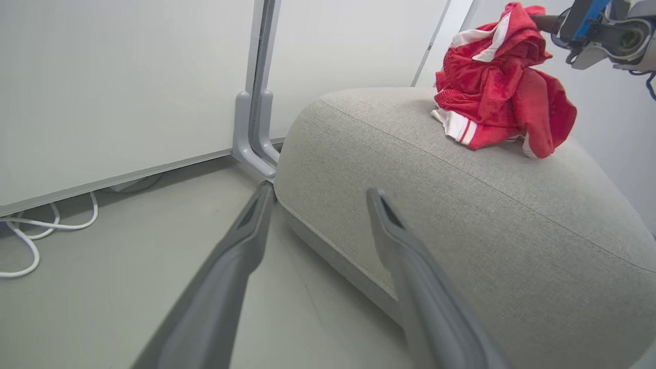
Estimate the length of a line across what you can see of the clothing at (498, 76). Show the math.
Physical size ≈ 16.4 cm
Edge pixels: (442, 68), (562, 85)
Size in pixels = √((562 − 442)² + (85 − 68)²) = 121 px
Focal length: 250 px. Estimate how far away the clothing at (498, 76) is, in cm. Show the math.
Depth = focal length × physical size / size in pixels = 250 × 16.4 / 121 = 33.9 cm
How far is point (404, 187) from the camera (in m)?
0.340
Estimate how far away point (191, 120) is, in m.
0.574
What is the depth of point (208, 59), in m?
0.532
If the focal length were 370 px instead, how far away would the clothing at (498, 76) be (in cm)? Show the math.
Depth = focal length × physical size / size in pixels = 370 × 16.4 / 121 = 50.1 cm
